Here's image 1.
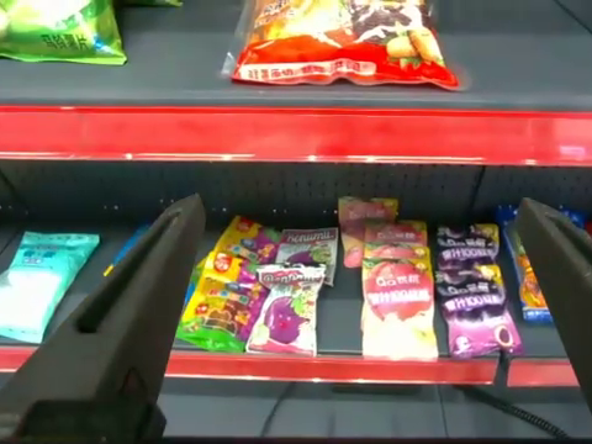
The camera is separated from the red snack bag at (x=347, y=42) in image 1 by 12 inches.
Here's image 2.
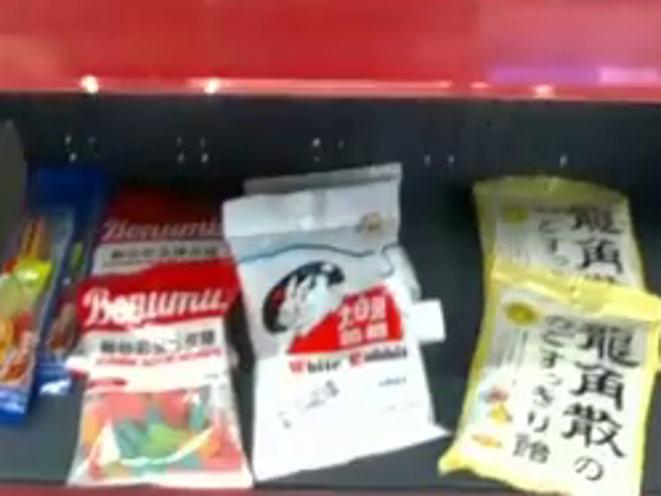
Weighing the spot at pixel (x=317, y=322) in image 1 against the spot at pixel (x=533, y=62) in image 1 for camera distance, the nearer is the spot at pixel (x=533, y=62) in image 1.
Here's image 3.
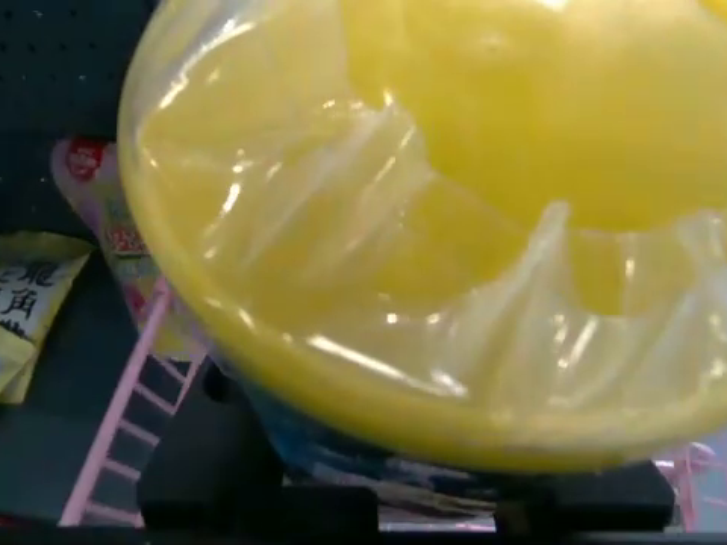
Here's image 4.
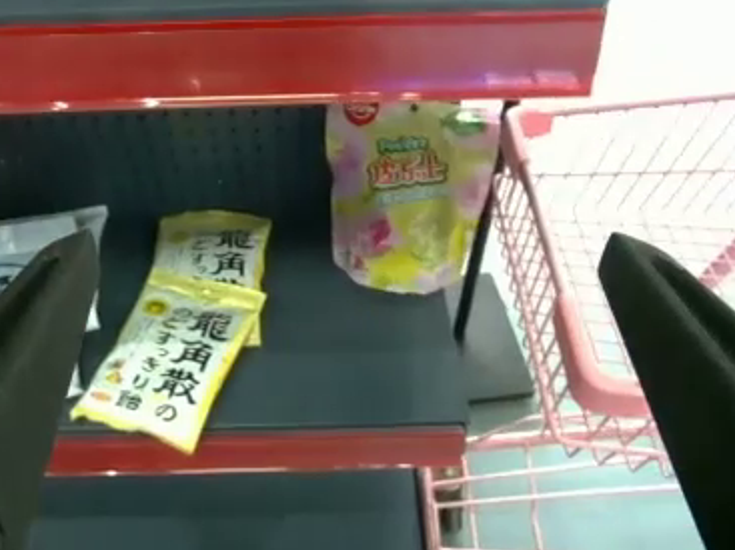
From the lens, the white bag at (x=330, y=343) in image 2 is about 25 inches away.
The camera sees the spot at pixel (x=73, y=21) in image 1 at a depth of 14 inches.
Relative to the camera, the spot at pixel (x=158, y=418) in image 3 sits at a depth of 18 inches.
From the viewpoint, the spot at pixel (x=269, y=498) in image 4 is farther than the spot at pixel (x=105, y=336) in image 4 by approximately 12 inches.
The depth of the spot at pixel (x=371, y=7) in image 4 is 12 inches.
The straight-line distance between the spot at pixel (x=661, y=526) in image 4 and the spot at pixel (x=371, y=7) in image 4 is 43 inches.
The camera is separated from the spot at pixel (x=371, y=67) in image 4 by 13 inches.
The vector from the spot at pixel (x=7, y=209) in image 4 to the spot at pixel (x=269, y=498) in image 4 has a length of 22 inches.
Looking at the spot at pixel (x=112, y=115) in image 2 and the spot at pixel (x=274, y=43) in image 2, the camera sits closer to the spot at pixel (x=274, y=43) in image 2.
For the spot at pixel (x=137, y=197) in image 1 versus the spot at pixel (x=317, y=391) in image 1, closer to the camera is the spot at pixel (x=137, y=197) in image 1.
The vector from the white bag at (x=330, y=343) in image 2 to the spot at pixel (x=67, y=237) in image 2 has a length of 9 inches.
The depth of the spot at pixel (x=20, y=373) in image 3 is 19 inches.
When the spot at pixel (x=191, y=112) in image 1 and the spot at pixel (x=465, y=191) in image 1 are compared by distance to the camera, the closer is the spot at pixel (x=191, y=112) in image 1.
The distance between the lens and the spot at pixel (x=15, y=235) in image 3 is 22 inches.
